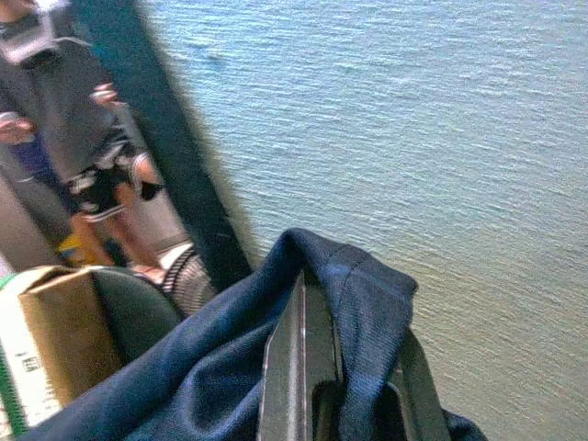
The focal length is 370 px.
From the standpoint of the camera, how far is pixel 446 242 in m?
0.239

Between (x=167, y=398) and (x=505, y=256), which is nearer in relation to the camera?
(x=167, y=398)

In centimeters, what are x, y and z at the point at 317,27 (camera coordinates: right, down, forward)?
(1.2, -9.9, 19.5)

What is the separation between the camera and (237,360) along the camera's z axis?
10.0 centimetres

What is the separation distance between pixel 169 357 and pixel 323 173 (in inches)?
5.83

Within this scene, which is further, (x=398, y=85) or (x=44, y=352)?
(x=44, y=352)

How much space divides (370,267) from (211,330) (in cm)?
4.9

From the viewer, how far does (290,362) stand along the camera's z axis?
69 mm

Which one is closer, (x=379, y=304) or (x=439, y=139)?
(x=379, y=304)

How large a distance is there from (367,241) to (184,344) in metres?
0.160

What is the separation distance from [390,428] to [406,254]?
19.1cm

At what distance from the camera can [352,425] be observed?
6.5cm

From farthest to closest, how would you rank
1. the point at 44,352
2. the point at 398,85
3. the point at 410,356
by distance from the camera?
the point at 44,352, the point at 398,85, the point at 410,356

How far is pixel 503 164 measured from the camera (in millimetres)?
214

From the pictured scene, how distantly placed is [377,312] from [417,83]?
16.3cm

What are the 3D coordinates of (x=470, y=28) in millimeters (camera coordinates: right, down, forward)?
(90, -95, 188)

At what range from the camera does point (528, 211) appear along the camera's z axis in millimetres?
224

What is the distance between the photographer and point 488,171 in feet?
0.709

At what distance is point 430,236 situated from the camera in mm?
239

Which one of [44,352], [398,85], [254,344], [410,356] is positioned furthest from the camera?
[44,352]

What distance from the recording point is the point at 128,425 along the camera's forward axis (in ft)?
0.351

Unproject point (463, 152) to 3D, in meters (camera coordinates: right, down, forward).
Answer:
(0.097, -0.037, 0.213)
